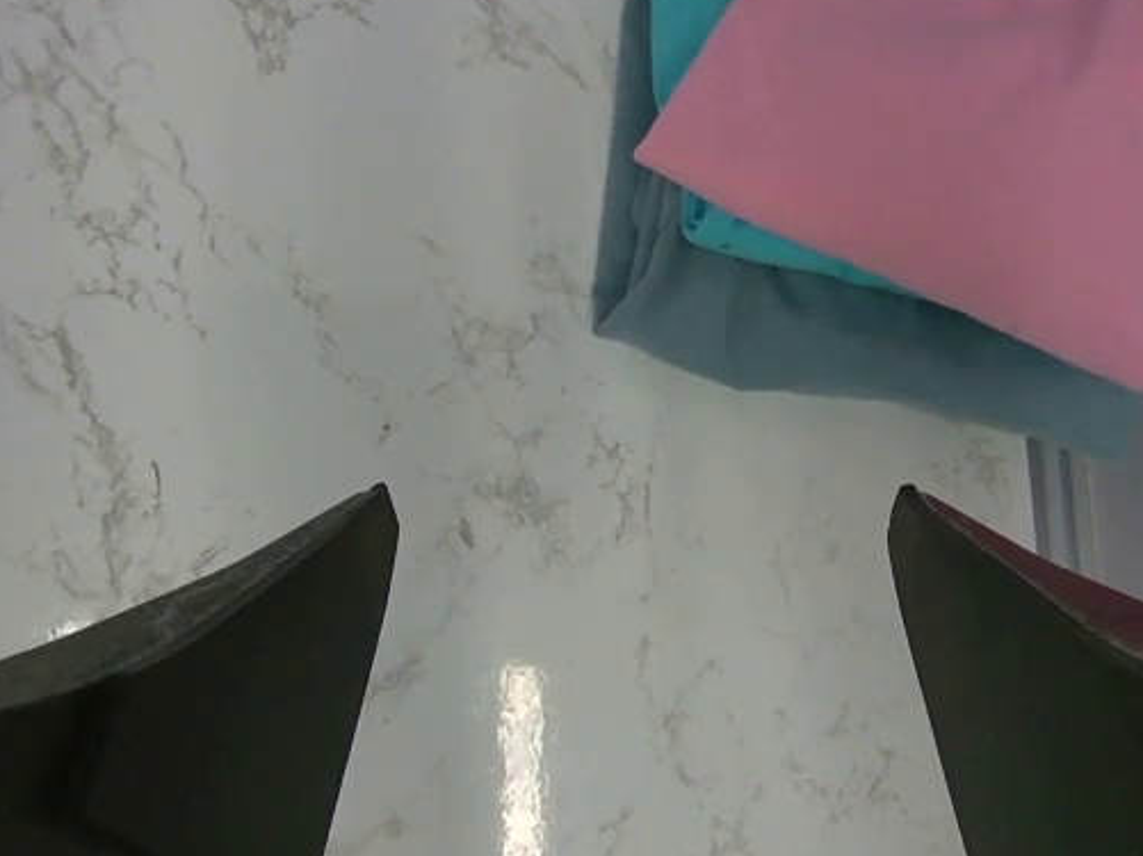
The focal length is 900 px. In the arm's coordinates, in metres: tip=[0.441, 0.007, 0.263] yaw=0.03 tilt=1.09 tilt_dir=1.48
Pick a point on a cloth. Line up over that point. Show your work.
Cloth: pixel (1046, 128)
Where the gripper would land: (519, 553)
Error right in the picture ≈ 0.182 m
Error up in the picture ≈ 0.152 m
Picture right, in the arm's axes = (cos(yaw), sin(yaw)) = (cos(0.03), sin(0.03)) = (1.000, 0.030)
Picture up, in the arm's axes = (-sin(yaw), cos(yaw)) = (-0.030, 1.000)
Move = error right * picture right + error up * picture up = 0.182 * (1.000, 0.030) + 0.152 * (-0.030, 1.000) = (0.177, 0.157) m
Goal = tip + move = (0.441, 0.007) + (0.177, 0.157) = (0.618, 0.164) m
Distance to move = sqrt(0.177^2 + 0.157^2) = 0.237 m
Already lined up (within 0.02 m)? 0.237 >= 0.02, so no
